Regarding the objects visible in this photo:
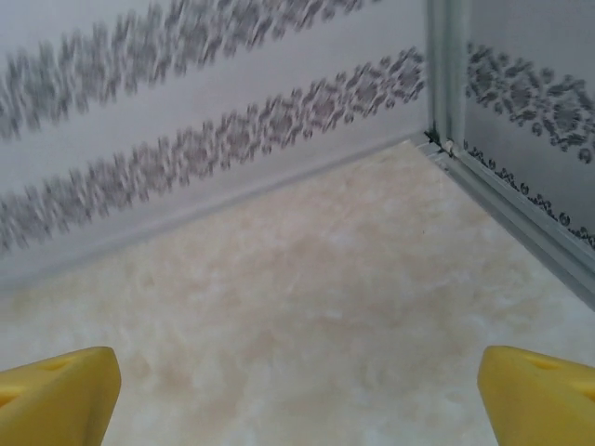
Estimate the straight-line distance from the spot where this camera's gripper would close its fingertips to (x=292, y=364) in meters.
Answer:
0.226

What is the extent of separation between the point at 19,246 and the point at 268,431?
0.445 metres

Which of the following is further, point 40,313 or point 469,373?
point 40,313

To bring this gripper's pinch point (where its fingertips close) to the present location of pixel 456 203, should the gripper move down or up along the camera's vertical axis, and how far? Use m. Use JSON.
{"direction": "up", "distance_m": 0.061}

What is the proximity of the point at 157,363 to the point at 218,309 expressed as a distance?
74mm

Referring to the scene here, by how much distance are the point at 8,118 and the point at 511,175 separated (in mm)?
584

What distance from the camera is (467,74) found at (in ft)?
1.484

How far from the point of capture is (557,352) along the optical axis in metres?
0.257

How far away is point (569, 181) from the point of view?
1.164 feet

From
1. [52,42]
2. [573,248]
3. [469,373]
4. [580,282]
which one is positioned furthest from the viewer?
[52,42]

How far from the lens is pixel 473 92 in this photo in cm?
45.3

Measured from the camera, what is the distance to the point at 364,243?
38.3cm

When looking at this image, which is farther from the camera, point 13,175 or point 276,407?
point 13,175

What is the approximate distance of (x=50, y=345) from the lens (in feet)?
1.296

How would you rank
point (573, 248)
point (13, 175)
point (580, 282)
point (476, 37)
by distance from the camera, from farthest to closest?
point (13, 175) > point (476, 37) > point (573, 248) > point (580, 282)

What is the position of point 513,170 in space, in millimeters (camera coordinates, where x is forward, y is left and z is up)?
(432, -257, 67)

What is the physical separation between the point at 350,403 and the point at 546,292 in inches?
7.11

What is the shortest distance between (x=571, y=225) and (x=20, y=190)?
0.633m

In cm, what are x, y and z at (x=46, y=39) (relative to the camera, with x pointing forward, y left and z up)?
(36.9, 25.7, 19.1)

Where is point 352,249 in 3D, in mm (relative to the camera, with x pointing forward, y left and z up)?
(381, -57, -23)

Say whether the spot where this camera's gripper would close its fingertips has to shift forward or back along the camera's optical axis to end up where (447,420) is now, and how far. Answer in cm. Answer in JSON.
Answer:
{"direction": "forward", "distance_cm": 15.1}

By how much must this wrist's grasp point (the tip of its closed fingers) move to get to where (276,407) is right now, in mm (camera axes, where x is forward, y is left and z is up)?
(188, 17, -104)

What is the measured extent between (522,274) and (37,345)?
1.630 feet

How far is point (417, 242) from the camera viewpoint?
1.196ft

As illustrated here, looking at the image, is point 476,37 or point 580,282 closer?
point 580,282

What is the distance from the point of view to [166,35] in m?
0.393

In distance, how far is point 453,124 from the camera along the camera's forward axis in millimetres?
501
